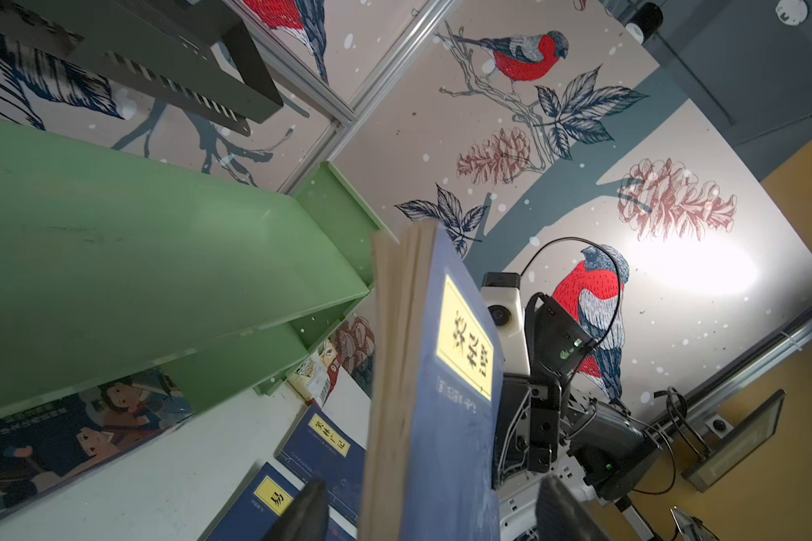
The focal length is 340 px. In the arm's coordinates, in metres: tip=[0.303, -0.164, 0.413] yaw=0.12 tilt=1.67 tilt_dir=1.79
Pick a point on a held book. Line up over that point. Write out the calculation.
Held book: pixel (440, 446)
Spot straight below the gripper: (423, 495)
Error right in the picture ≈ 0.003 m
Error up in the picture ≈ 0.017 m
Picture right, in the arm's axes = (cos(yaw), sin(yaw)) = (cos(0.12), sin(0.12)) = (0.993, 0.120)
Picture up, in the arm's axes = (-sin(yaw), cos(yaw)) = (-0.120, 0.993)
Move = error right · picture right + error up · picture up = 0.003 · (0.993, 0.120) + 0.017 · (-0.120, 0.993) = (0.001, 0.017) m
Goal = tip + move = (0.303, -0.164) + (0.001, 0.017) = (0.304, -0.147) m
Distance to move = √(0.001² + 0.017²) = 0.017 m
Lined up to begin with (within 0.02 m)? 0.017 < 0.02, so yes
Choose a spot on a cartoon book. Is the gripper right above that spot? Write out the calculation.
Cartoon book: pixel (54, 446)
Spot straight below the gripper: (423, 495)
Error right in the picture ≈ -0.126 m
Error up in the picture ≈ 0.124 m
Picture right, in the arm's axes = (cos(yaw), sin(yaw)) = (cos(0.12), sin(0.12)) = (0.993, 0.120)
Picture up, in the arm's axes = (-sin(yaw), cos(yaw)) = (-0.120, 0.993)
Move = error right · picture right + error up · picture up = -0.126 · (0.993, 0.120) + 0.124 · (-0.120, 0.993) = (-0.140, 0.108) m
Goal = tip + move = (0.303, -0.164) + (-0.140, 0.108) = (0.163, -0.056) m
Distance to move = √((-0.140)² + 0.108²) = 0.177 m
Lined up (within 0.02 m)? 0.177 ≥ 0.02, so no
